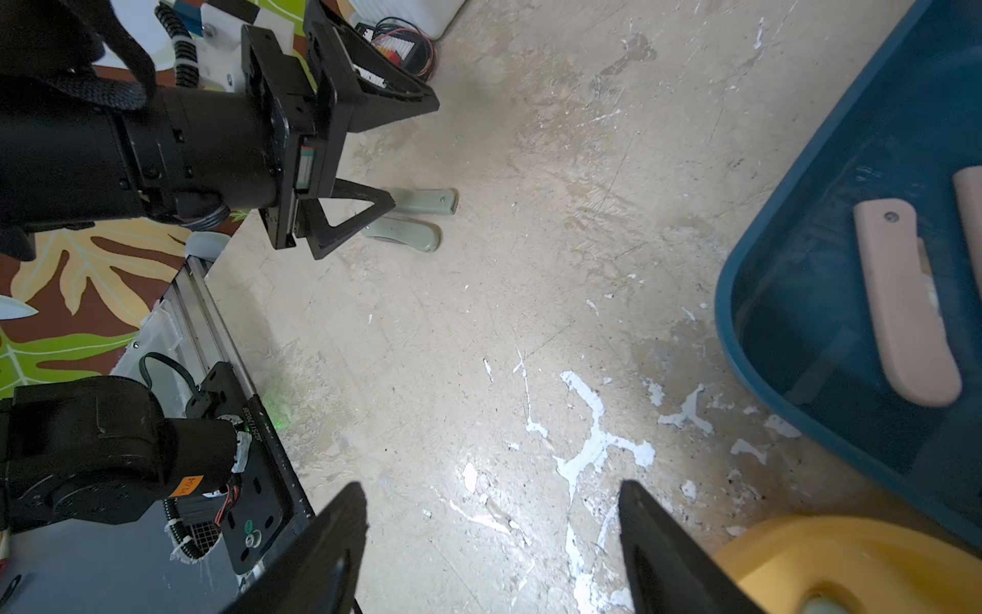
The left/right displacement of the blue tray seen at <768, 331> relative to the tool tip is 15.7 cm to the right.
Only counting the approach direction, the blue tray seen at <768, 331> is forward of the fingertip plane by 10.8 cm.
